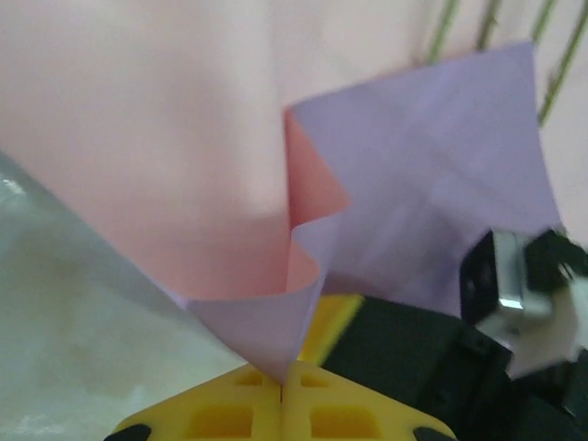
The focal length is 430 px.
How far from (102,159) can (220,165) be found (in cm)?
4.0

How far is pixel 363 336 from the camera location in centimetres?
15.1

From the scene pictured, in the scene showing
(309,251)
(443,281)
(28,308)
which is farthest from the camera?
(443,281)

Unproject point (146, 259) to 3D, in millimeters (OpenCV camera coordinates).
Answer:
(-49, 13, 139)

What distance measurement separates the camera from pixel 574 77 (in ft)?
1.108

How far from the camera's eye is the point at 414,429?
2.53 inches

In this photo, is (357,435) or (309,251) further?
(309,251)

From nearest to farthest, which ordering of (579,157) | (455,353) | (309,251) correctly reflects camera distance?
(455,353), (309,251), (579,157)

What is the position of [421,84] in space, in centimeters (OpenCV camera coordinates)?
(6.3, -6.8, 21.4)

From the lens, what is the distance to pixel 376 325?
6.03 inches

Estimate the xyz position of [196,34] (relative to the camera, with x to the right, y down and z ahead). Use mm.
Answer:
(-32, -61, 138)

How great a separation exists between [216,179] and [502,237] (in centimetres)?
12.7

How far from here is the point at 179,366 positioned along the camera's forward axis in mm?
154

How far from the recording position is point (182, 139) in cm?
14.0

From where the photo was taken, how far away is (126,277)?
0.445 feet

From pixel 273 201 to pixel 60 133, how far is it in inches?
3.07

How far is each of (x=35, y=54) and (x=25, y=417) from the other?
105 mm

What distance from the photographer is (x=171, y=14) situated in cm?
13.1

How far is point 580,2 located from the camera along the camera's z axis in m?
0.320

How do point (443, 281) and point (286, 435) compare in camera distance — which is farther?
point (443, 281)

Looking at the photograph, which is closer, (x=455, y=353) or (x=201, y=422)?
(x=201, y=422)

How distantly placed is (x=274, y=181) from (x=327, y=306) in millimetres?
52

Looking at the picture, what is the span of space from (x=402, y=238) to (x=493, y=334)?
6.2 centimetres
